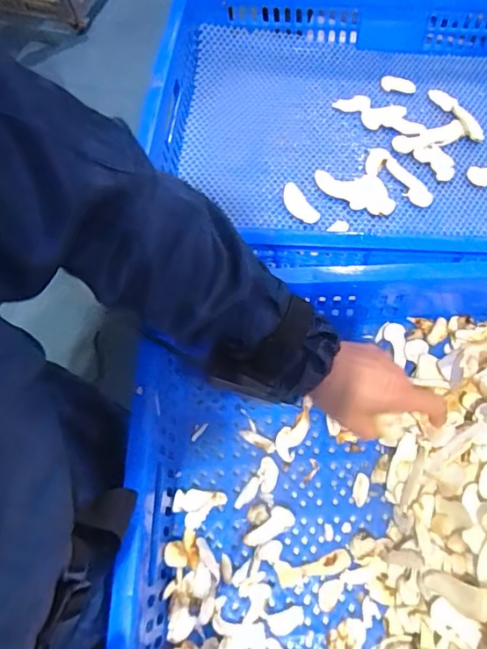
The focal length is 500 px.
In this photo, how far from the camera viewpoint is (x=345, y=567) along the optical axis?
0.452 meters

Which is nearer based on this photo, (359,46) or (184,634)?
(184,634)

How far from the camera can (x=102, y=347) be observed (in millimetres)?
604

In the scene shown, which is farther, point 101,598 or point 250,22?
point 250,22

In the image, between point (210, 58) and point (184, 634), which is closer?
point (184, 634)

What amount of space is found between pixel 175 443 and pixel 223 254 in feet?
0.680

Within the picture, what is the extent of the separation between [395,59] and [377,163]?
0.190 m

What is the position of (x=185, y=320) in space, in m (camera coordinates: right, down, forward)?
(-0.039, -0.005, 0.368)

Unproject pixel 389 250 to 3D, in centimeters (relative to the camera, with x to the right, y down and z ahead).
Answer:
(14.6, -7.4, 47.1)

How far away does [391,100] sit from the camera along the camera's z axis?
0.636 metres

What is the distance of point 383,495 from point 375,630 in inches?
4.14

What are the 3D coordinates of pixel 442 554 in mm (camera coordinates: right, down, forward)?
(162, 183, 402)

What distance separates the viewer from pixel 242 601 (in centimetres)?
46.1

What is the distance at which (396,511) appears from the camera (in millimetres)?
449

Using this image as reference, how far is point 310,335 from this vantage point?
0.391 m

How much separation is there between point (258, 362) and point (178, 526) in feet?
0.589

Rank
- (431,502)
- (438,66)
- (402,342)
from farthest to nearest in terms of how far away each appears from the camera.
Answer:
1. (438,66)
2. (402,342)
3. (431,502)

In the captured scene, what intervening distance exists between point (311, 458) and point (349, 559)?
0.298 ft

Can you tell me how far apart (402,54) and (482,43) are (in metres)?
0.118

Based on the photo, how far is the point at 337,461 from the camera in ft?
1.609

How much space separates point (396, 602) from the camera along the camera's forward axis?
17.09 inches

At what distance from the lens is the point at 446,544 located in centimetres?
40.3

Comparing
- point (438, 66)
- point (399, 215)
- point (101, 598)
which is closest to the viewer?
point (101, 598)
